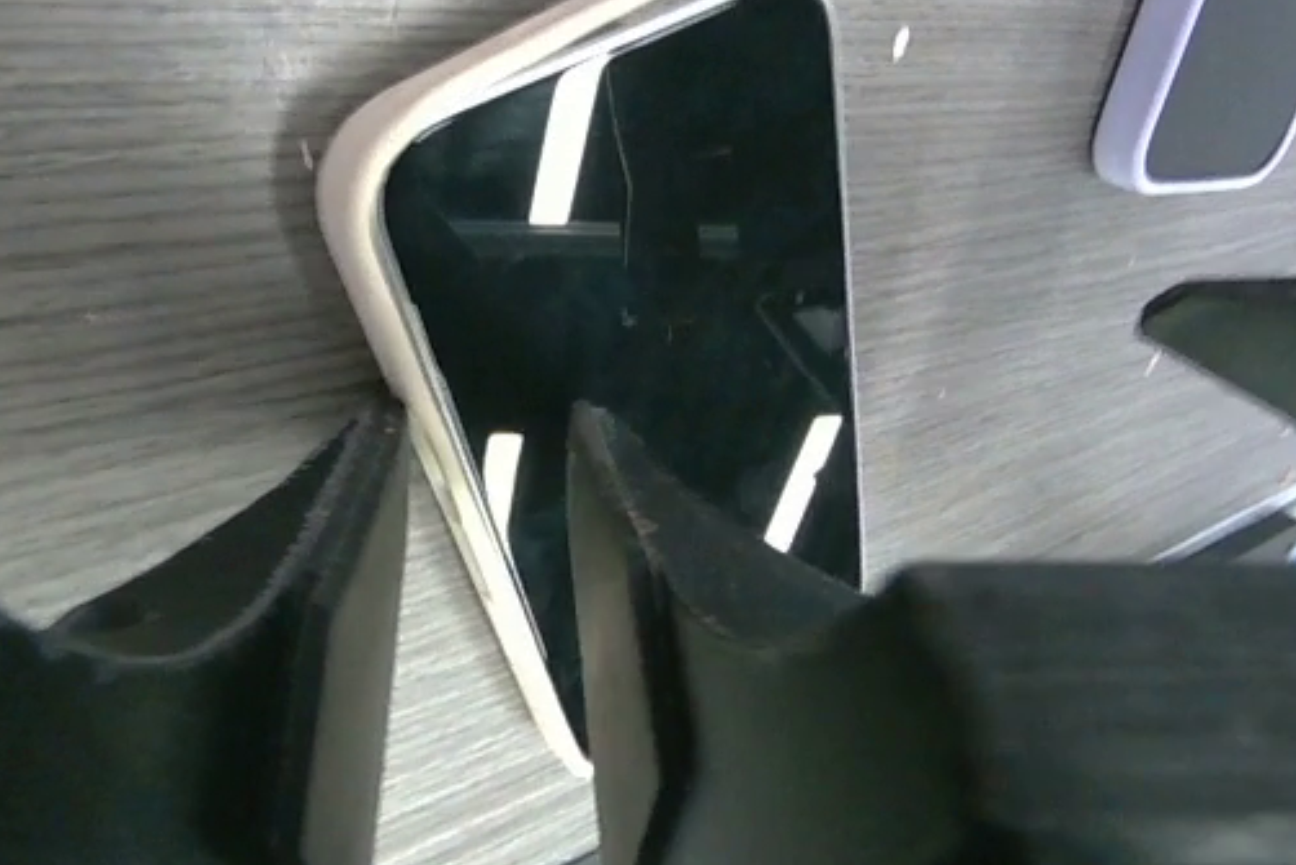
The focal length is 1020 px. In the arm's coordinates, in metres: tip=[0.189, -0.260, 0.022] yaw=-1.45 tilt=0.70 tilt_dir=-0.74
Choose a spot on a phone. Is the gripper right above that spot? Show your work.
Phone: pixel (587, 210)
Where the gripper would land: (483, 424)
Error right in the picture ≈ 0.011 m
Error up in the picture ≈ 0.034 m
Picture right, in the arm's axes = (cos(yaw), sin(yaw)) = (cos(-1.45), sin(-1.45)) = (0.121, -0.993)
Picture up, in the arm's axes = (-sin(yaw), cos(yaw)) = (0.993, 0.121)
Move = error right × picture right + error up × picture up = 0.011 × (0.121, -0.993) + 0.034 × (0.993, 0.121) = (0.035, -0.007) m
Goal = tip + move = (0.189, -0.260) + (0.035, -0.007) = (0.224, -0.267) m
Distance to move = √(0.035² + (-0.007)²) = 0.036 m
Lined up (within 0.02 m)? 0.036 ≥ 0.02, so no
